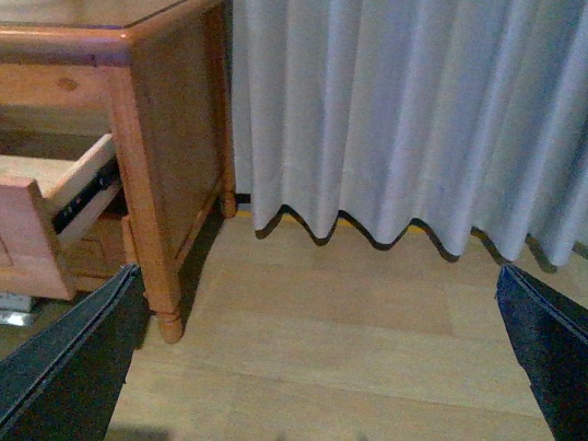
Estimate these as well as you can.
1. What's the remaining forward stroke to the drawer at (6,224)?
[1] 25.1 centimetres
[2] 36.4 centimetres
[1] 25.1 centimetres
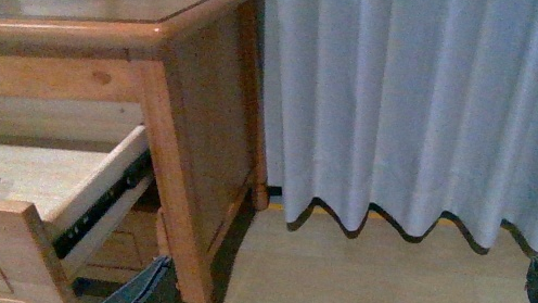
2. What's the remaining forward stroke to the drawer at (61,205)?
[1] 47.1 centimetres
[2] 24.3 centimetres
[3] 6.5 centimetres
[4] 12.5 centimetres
[2] 24.3 centimetres
